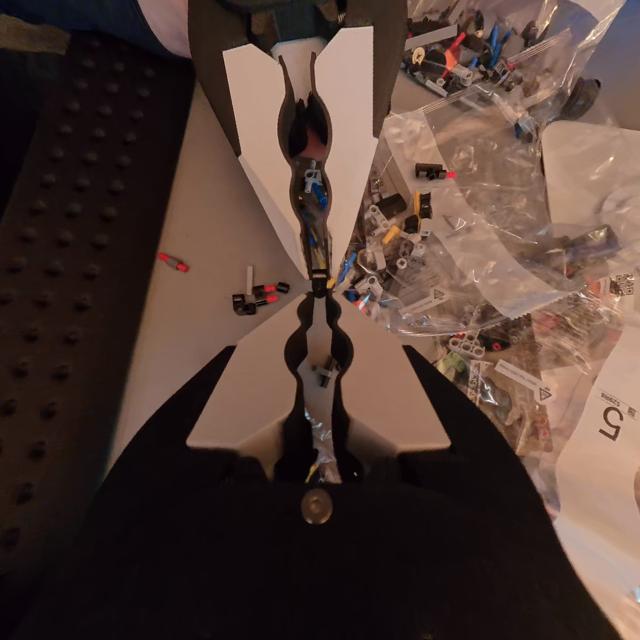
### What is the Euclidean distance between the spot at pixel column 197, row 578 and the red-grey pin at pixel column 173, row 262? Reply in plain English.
Close to 19.9cm.

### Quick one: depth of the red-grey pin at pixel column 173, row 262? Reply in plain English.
Somewhere near 19.8cm.

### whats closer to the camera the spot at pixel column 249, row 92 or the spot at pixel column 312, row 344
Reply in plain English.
The spot at pixel column 249, row 92 is nearer.

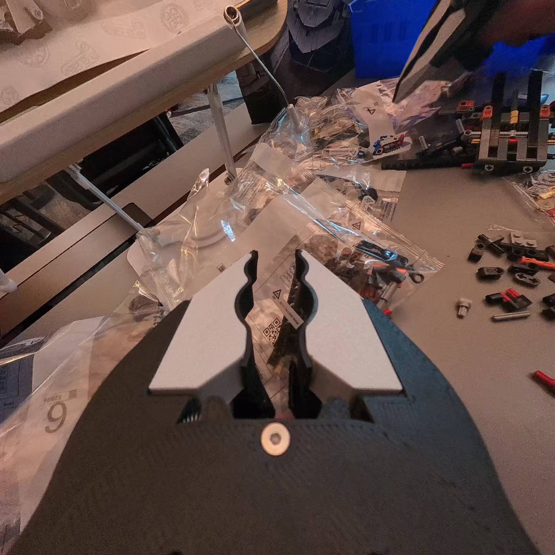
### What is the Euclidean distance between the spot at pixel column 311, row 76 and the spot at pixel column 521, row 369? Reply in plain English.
Close to 52.9cm.

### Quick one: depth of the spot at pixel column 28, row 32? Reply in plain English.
Somewhere near 14.1cm.

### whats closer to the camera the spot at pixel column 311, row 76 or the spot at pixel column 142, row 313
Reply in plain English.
The spot at pixel column 142, row 313 is nearer.

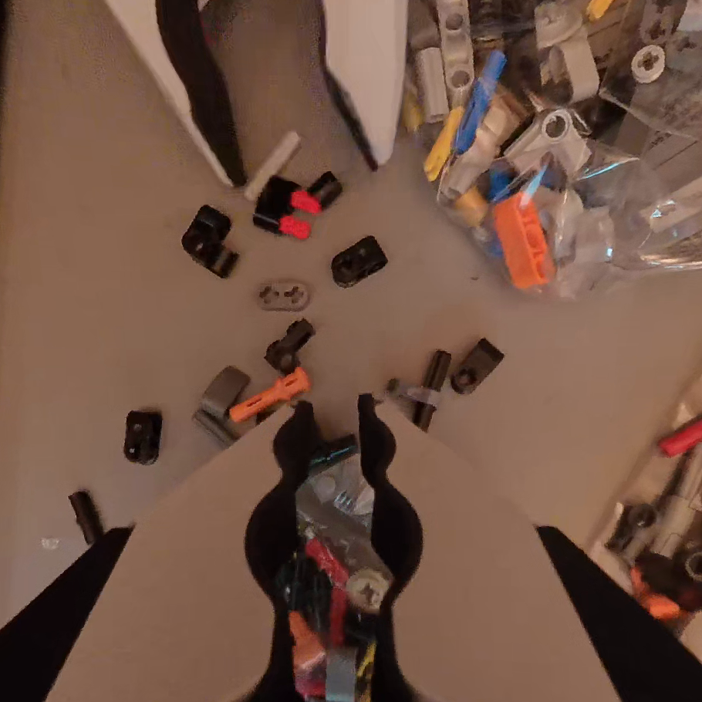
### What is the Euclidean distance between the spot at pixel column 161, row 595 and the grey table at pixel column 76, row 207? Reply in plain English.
Close to 15.7cm.

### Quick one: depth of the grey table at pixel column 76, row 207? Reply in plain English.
Somewhere near 20.1cm.

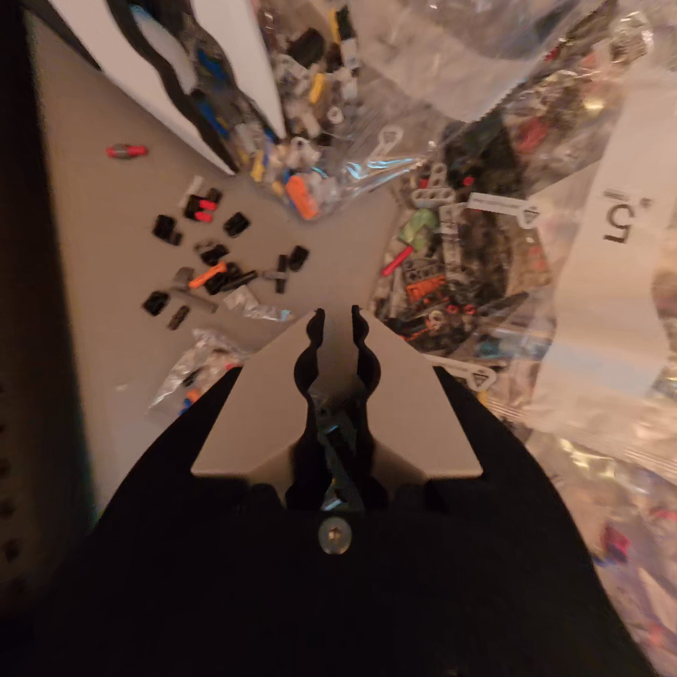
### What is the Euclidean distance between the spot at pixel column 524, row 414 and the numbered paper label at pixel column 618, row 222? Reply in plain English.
Close to 10.9cm.

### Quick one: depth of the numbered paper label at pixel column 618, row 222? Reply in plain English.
Somewhere near 14.4cm.

